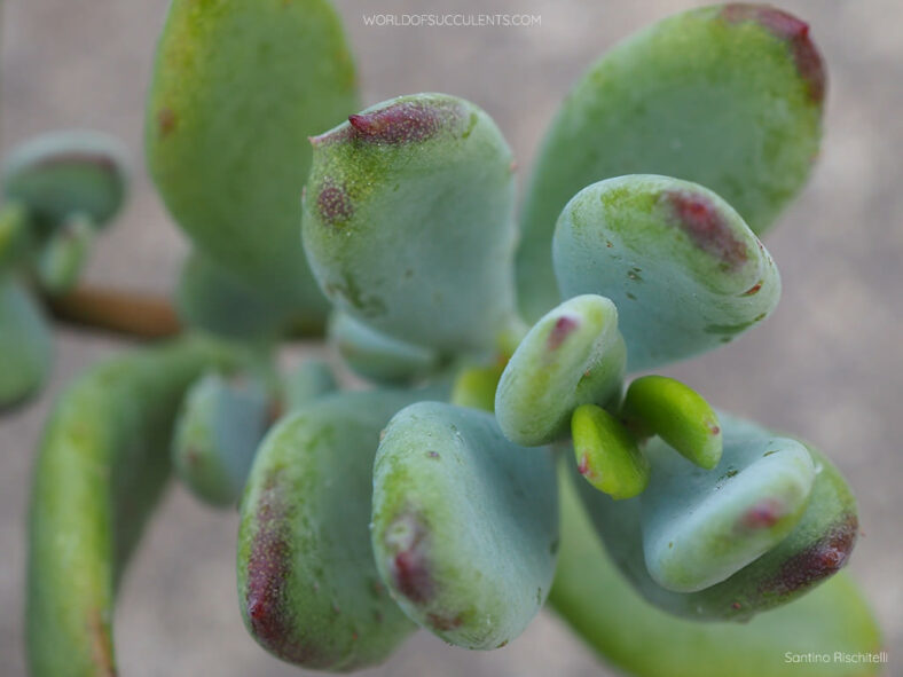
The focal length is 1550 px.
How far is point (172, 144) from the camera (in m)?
0.106
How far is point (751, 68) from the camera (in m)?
0.101
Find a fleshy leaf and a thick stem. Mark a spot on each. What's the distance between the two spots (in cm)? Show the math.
Fleshy leaf: pixel (766, 571), depth ~ 8.7 cm
Thick stem: pixel (116, 312), depth ~ 14.6 cm
Gap across the image ~ 5.2 cm
Depth gap = 14.6 - 8.7 = 5.9 cm
Total distance = sqrt(gap across the image**2 + depth gap**2) = sqrt(5.2**2 + 5.9**2) = 7.9 cm
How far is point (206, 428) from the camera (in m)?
0.116
